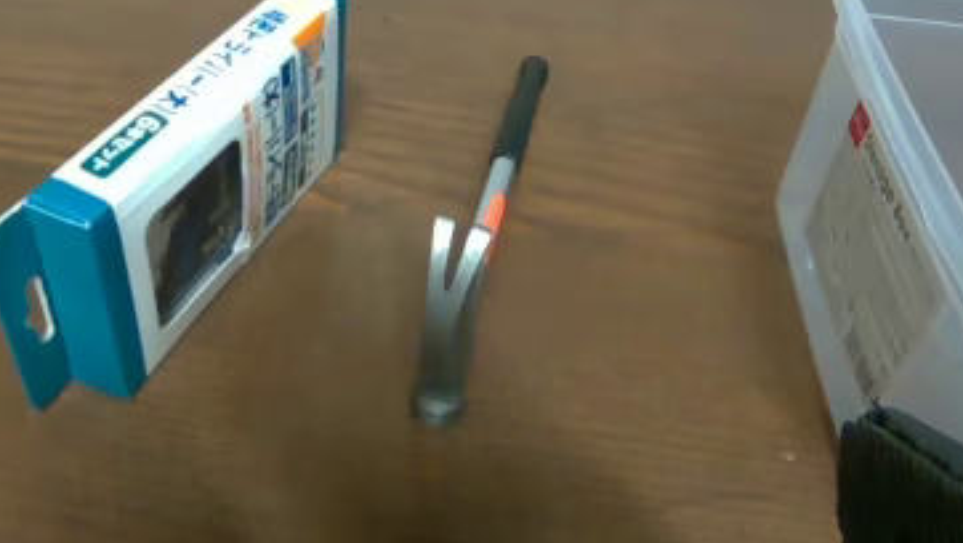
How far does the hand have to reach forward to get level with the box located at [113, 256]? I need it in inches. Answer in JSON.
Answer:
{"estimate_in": 4.7}
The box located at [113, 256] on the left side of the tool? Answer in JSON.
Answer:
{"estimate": true}
